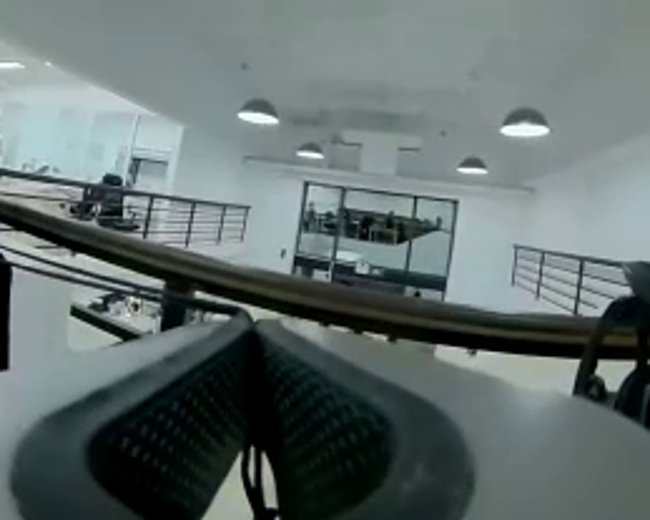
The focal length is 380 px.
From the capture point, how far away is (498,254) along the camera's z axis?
6654 mm

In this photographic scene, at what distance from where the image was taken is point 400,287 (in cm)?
708.9

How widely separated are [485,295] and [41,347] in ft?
23.082

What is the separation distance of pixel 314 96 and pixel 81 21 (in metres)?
3.491

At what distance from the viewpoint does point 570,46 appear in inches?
130.25

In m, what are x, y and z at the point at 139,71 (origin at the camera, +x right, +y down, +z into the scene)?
(-2.035, -1.977, 3.449)

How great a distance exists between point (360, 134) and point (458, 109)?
1595 mm

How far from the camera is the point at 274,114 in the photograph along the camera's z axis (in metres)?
3.907

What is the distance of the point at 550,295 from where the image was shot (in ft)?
17.261

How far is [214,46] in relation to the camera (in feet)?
13.165

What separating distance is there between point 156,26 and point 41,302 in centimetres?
398.7

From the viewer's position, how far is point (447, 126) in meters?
5.825

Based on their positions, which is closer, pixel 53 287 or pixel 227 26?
pixel 53 287

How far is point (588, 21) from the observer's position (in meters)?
2.861

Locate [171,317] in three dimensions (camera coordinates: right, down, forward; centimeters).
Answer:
(-33.8, 14.2, 84.1)

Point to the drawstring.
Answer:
(259, 503)
